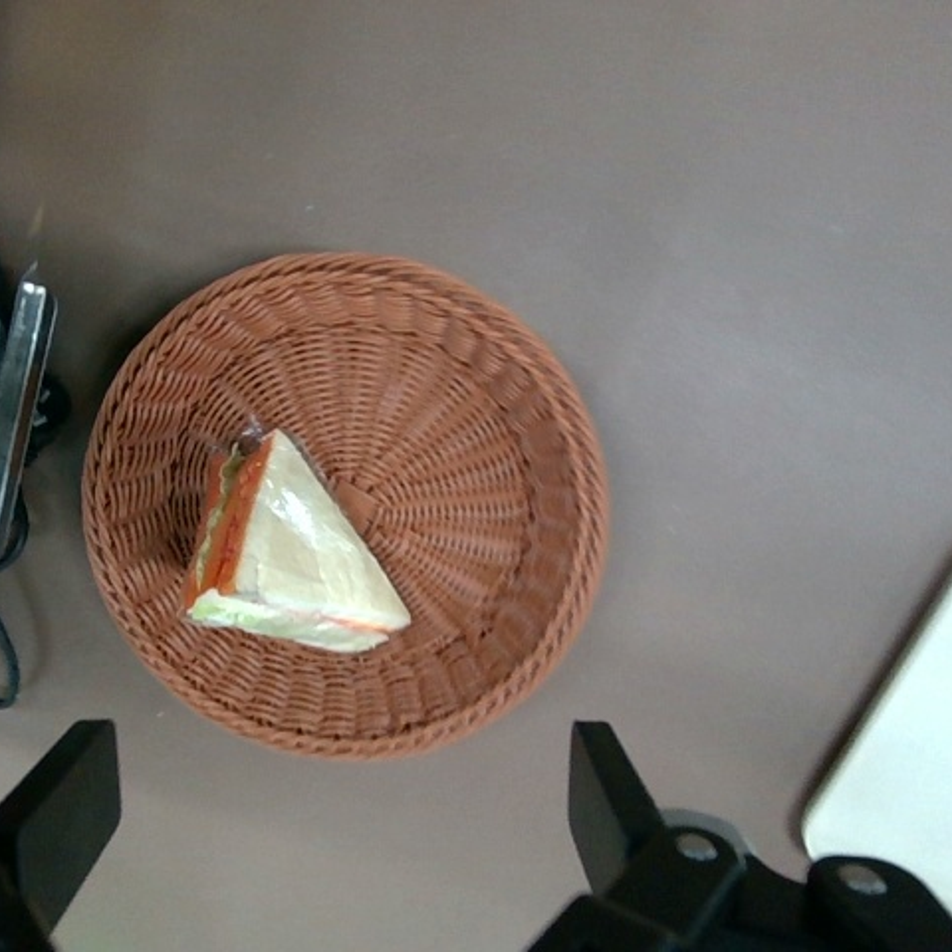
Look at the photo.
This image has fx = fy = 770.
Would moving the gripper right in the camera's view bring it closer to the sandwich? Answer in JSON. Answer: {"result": "no"}
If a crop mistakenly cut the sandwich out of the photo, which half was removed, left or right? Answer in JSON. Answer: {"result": "left"}
